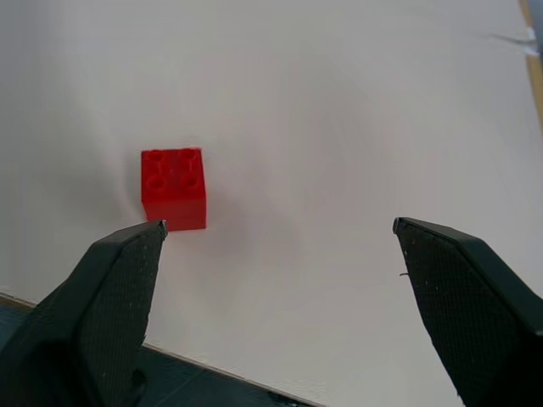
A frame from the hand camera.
Which of the red cube located at 173,187 and the surface at 461,366 is the camera farther from?
[1] the red cube located at 173,187 [2] the surface at 461,366
Answer:
1
Which of the surface at 254,267 and the surface at 474,365 is the camera farther from?
[1] the surface at 474,365 [2] the surface at 254,267
Answer:
2
Which of the surface at 499,295 and the surface at 430,275 is the camera farther from?
[1] the surface at 499,295 [2] the surface at 430,275
Answer:
2
Distance of the surface at 450,240 from the lens?
[1] 5.1 inches [2] 2.9 inches [3] 8.7 inches [4] 15.0 inches
Answer:
2
How far is it from the red cube located at 173,187 over to the surface at 461,366?
[1] 4.8 inches [2] 2.4 inches
Answer:
1
Is the gap between the camera and the surface at 448,288 smaller than 2.1 inches?
[1] Yes [2] No
Answer:
2
